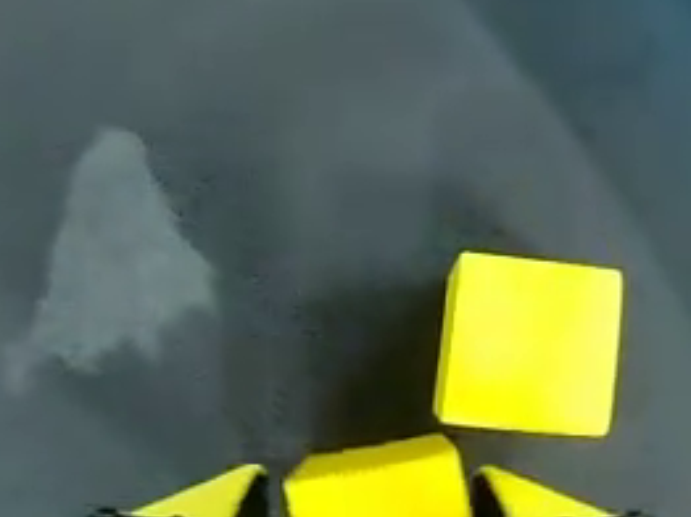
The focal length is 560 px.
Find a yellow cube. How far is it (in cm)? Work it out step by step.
Position in the image: (534, 331)
Edge pixels: (520, 430), (540, 263)
Size in the image = √((540 - 520)² + (430 - 263)²) = 168 px
Actual size ≈ 2.9 cm
Depth = focal length · actual size / size in the image = 560 · 2.9 / 168 = 9.7 cm
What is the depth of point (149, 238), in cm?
13.2
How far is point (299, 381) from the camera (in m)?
0.123
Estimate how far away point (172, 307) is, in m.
0.128
